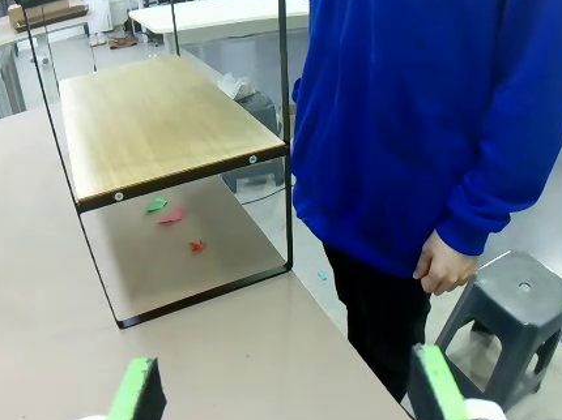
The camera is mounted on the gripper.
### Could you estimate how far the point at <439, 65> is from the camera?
approximately 48.1 cm

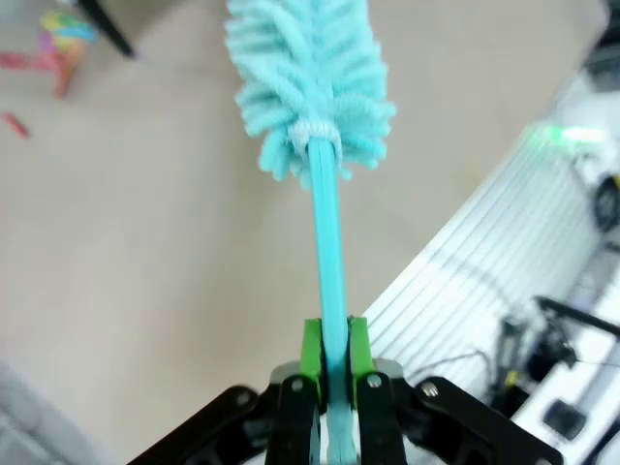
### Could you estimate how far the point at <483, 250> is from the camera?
approximately 61.6 cm

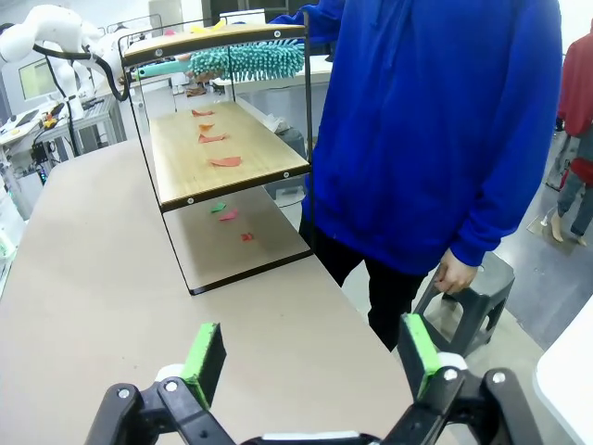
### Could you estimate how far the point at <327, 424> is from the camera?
approximately 32.5 cm

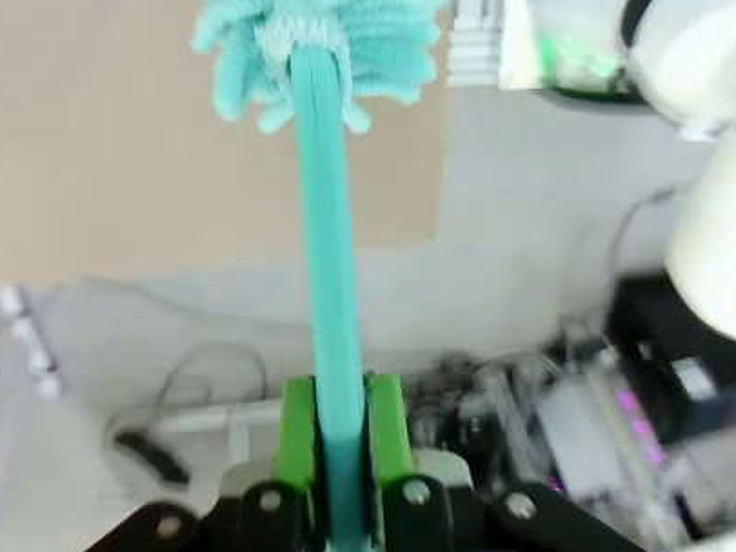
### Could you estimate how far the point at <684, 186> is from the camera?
approximately 179.5 cm

